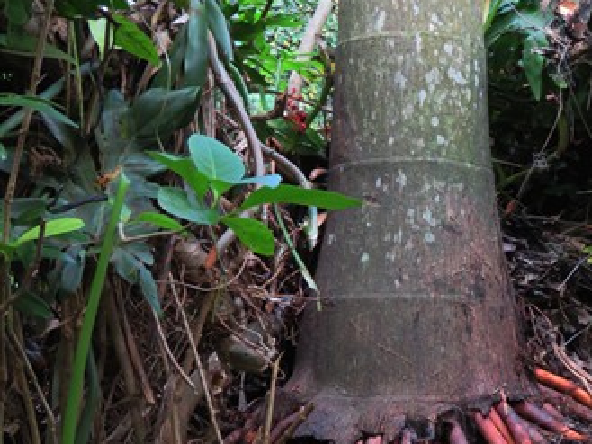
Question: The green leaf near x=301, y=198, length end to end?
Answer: Roughly 0.12 meters

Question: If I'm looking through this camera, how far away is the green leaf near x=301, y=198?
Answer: Roughly 1.81 meters

